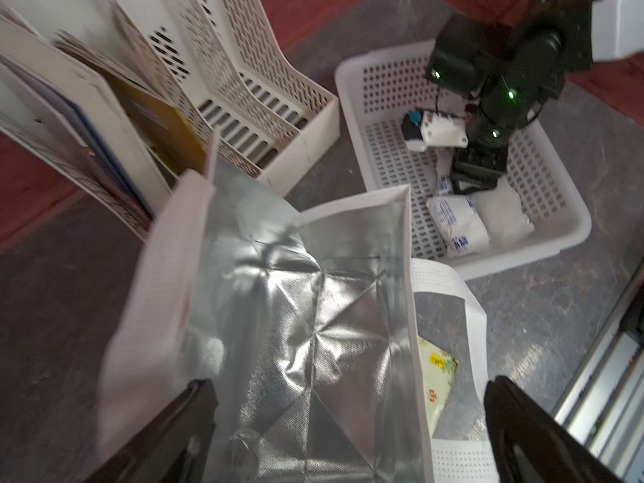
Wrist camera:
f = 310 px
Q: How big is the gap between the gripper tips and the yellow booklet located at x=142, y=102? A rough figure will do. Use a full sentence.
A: The distance separating the yellow booklet located at x=142, y=102 from the fingertips is 34 cm.
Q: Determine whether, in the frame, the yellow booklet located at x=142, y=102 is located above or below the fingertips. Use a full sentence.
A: In the frame, the yellow booklet located at x=142, y=102 is above the fingertips.
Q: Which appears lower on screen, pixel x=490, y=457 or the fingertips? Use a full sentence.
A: In the picture, pixel x=490, y=457 appears lower than the fingertips.
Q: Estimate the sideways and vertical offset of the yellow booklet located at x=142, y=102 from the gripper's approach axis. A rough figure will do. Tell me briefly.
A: Move 21 cm left and 5 cm up.
